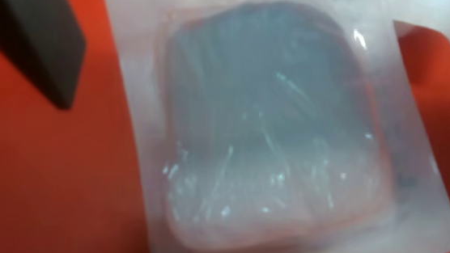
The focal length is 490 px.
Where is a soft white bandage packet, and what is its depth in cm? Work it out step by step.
Location: (164, 11)
Opposite edges: (138, 155), (409, 88)
Size in the image = sqrt((409 - 138)^2 + (155 - 88)^2) = 279 px
Physical size: about 6.8 cm
Depth = focal length * physical size / size in the image = 490 * 6.8 / 279 = 11.9 cm
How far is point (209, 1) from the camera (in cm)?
13.1
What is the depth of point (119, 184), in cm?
13.4
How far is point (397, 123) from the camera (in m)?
0.116
